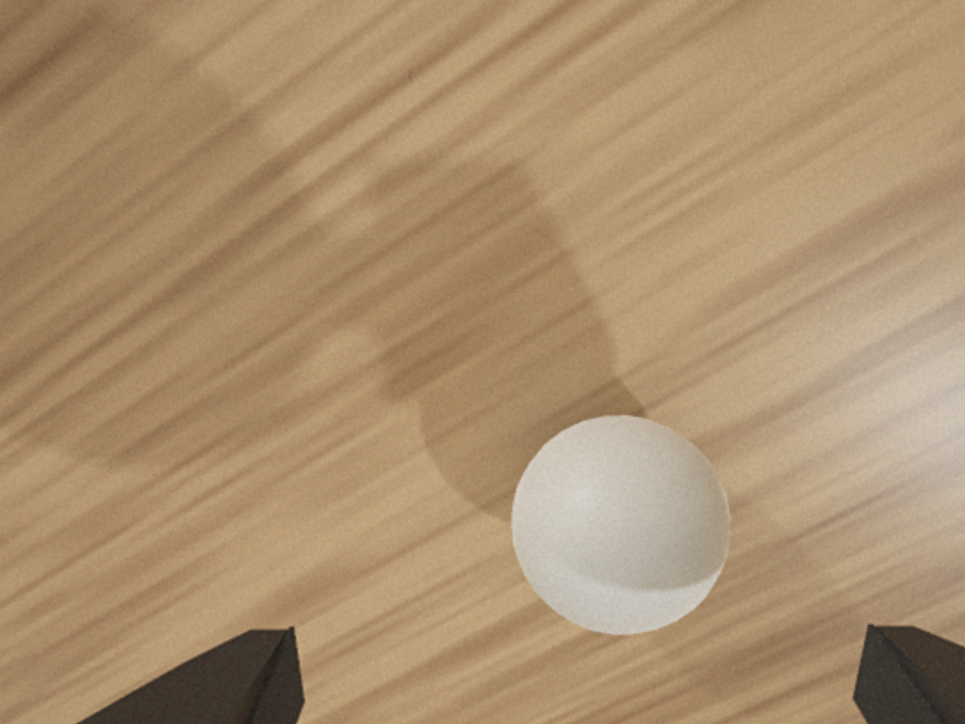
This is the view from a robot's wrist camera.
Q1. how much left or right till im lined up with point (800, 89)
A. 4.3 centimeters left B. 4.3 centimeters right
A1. B

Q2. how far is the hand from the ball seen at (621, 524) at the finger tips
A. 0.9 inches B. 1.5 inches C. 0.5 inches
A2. A

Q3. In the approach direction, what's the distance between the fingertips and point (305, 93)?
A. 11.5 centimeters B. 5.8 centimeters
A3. B

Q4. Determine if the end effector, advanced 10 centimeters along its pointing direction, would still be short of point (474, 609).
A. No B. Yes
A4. A

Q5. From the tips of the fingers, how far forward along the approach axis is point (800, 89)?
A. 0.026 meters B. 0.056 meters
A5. B

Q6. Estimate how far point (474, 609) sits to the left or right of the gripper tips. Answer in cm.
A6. 2.0 centimeters left.

